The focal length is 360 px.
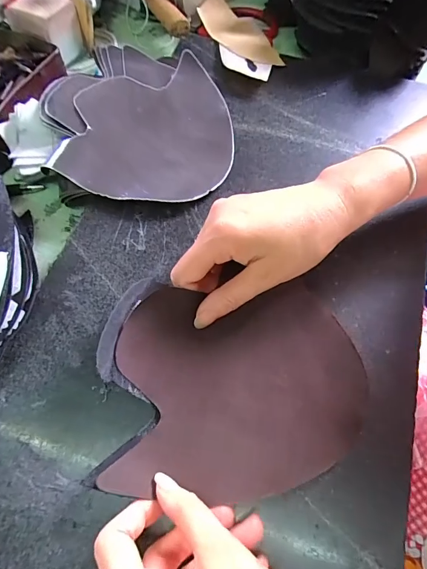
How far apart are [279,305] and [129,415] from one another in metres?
0.133

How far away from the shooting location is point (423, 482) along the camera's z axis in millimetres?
302

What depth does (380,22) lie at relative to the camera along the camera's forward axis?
15.38 inches

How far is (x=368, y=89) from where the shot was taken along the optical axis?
1.321ft

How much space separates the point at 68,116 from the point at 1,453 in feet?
0.960

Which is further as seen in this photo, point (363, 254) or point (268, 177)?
point (268, 177)

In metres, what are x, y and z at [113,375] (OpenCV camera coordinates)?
(-0.063, 0.058, 0.226)

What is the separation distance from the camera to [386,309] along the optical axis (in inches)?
11.31

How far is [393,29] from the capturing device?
15.65 inches

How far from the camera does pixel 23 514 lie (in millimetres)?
222

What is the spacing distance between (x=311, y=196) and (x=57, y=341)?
0.213 meters

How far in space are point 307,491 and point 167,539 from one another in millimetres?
91

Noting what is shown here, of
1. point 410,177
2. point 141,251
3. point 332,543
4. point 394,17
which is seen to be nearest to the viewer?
point 332,543

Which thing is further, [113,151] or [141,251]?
[113,151]

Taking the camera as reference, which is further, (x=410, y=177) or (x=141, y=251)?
(x=141, y=251)

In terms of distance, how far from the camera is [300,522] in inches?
8.79

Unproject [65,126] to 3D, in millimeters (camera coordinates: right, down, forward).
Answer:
(-139, -149, 340)

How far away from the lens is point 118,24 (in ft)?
1.653

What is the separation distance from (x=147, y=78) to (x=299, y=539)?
419 millimetres

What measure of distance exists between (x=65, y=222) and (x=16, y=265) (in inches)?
3.23

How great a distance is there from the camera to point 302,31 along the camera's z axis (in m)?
0.431

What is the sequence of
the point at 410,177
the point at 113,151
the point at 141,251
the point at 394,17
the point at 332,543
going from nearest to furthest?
the point at 332,543, the point at 410,177, the point at 141,251, the point at 113,151, the point at 394,17

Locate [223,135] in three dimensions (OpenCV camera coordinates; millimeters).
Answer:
(9, -141, 345)
